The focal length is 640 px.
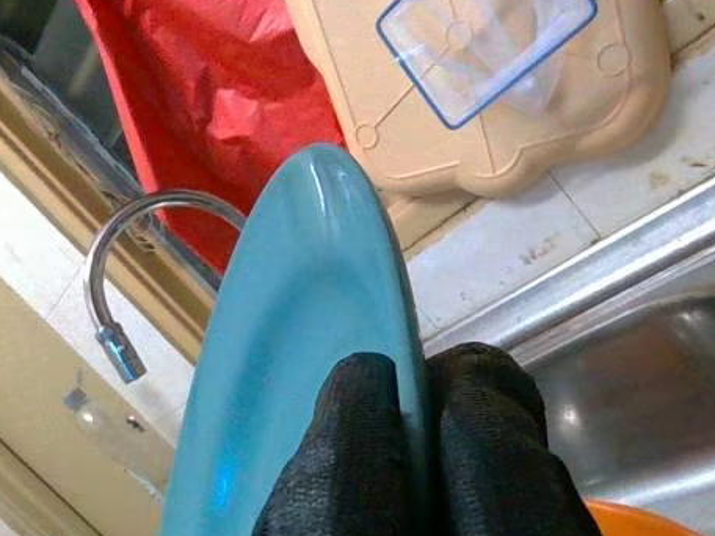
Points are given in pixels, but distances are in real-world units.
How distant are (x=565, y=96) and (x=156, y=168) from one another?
409 mm

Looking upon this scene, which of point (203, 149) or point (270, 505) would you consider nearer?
point (270, 505)

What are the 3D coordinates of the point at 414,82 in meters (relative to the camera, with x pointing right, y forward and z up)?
(0.041, 0.464, 0.135)

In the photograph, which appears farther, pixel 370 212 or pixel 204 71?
pixel 204 71

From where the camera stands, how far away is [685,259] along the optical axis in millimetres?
439

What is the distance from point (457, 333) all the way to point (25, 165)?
0.56 meters

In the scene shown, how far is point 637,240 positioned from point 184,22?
460mm

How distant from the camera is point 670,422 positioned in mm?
448

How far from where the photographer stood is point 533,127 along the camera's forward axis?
48.2cm

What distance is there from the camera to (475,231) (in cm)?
56.7

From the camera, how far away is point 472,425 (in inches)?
2.79

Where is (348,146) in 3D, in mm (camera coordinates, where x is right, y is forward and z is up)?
(-8, 564, 107)

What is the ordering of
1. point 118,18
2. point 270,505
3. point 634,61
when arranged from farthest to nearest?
point 118,18
point 634,61
point 270,505

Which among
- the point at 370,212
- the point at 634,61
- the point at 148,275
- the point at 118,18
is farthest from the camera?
the point at 148,275

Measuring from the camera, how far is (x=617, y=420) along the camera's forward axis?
46.9 cm

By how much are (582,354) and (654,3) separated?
24.5 cm

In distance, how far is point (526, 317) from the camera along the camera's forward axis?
54.2 centimetres

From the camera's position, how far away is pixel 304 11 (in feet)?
1.76

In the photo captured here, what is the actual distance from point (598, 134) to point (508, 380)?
1.403 feet

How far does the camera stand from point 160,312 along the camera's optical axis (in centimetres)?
78.9

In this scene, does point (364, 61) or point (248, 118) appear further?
point (248, 118)

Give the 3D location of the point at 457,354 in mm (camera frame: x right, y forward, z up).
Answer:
(14, 87, -12)

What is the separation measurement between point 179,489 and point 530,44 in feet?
1.16
